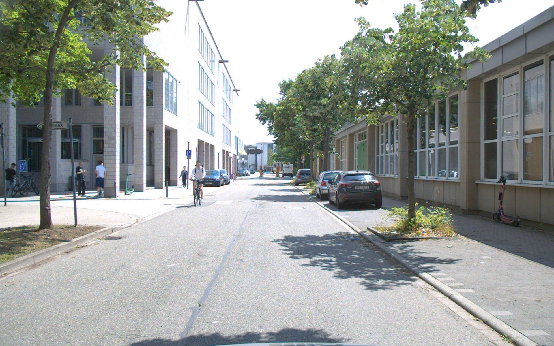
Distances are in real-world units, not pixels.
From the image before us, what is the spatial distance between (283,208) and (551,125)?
10.3m

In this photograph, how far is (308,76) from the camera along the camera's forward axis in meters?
29.3

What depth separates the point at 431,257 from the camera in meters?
8.26

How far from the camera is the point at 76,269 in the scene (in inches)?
295

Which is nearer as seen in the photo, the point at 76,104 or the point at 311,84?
the point at 311,84

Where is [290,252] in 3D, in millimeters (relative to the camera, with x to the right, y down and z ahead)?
(166, 1477, 8791)

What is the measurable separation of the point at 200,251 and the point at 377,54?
18.0 feet

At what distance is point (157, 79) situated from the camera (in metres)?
35.4

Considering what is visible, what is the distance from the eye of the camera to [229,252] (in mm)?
8751

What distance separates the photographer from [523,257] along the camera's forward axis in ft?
25.7

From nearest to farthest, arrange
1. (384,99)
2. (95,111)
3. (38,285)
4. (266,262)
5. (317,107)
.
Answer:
(38,285) < (266,262) < (384,99) < (317,107) < (95,111)

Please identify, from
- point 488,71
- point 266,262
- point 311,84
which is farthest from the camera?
point 311,84

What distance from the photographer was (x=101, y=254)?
8.84 m

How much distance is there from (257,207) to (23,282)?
42.6ft

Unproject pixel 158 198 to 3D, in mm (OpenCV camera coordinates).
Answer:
(-6536, 1441, 24824)

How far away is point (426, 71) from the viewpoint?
33.0 feet

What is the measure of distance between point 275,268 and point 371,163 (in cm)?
2386

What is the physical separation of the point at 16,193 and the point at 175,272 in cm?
2067

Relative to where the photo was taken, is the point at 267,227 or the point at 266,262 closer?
the point at 266,262

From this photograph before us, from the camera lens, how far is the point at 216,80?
70.5 metres

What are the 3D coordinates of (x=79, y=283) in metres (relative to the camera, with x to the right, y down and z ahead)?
(-2.82, 1.50, 6.50)

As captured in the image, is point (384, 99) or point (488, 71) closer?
point (384, 99)

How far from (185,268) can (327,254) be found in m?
2.71
